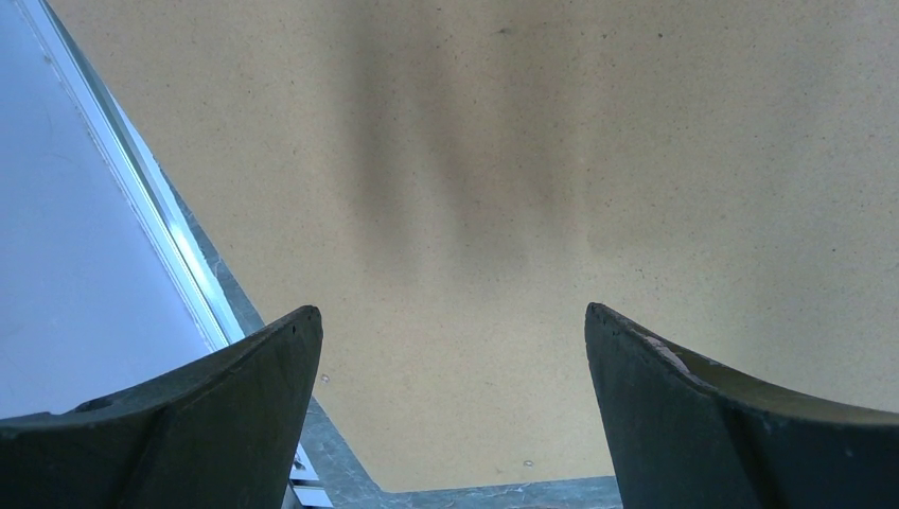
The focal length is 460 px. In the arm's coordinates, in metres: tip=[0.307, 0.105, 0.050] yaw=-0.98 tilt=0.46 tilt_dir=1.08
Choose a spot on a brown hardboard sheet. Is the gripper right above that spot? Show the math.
Brown hardboard sheet: at (509, 212)
Spot straight below the gripper: (474, 257)
Error right in the picture ≈ 0.013 m
Error up in the picture ≈ 0.020 m
Picture right, in the arm's axes = (cos(yaw), sin(yaw)) = (cos(-0.98), sin(-0.98)) = (0.557, -0.830)
Picture up, in the arm's axes = (-sin(yaw), cos(yaw)) = (0.830, 0.557)
Move = error right × picture right + error up × picture up = 0.013 × (0.557, -0.830) + 0.020 × (0.830, 0.557) = (0.024, 0.000) m
Target = tip + move = (0.307, 0.105) + (0.024, 0.000) = (0.331, 0.105) m
Length of the move = √(0.024² + 0.000²) = 0.024 m
Lined up (within 0.02 m)? 0.024 ≥ 0.02, so no
